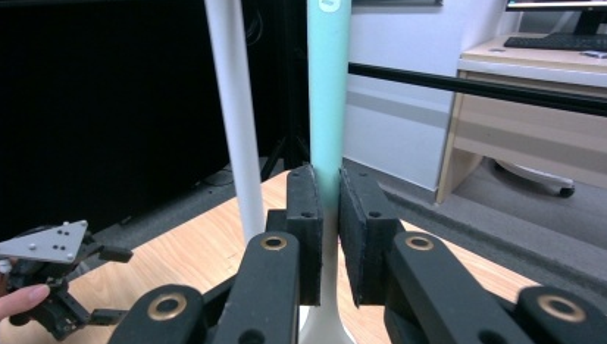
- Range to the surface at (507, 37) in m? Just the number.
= 1.5
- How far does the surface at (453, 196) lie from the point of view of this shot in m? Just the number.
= 1.7
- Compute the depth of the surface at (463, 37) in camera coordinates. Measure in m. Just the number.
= 1.3
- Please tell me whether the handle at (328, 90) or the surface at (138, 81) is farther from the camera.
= surface at (138, 81)
